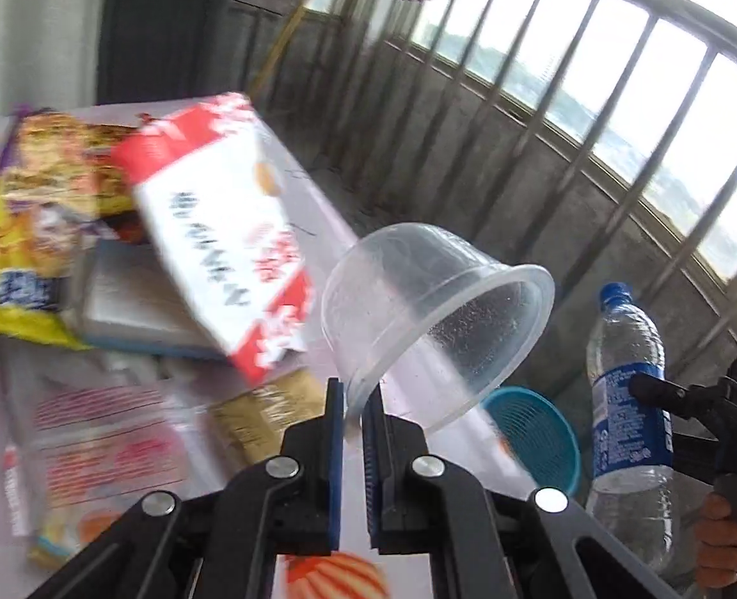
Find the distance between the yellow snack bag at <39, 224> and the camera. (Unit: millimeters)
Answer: Approximately 201 mm.
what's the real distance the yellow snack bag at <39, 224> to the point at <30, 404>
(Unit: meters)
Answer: Approximately 0.13 m.
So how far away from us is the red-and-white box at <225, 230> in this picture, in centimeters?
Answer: Approximately 23 cm.
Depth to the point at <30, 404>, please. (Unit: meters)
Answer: Approximately 0.18 m.
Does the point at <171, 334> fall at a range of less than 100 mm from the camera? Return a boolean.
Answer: False
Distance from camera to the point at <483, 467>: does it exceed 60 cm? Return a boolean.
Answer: False
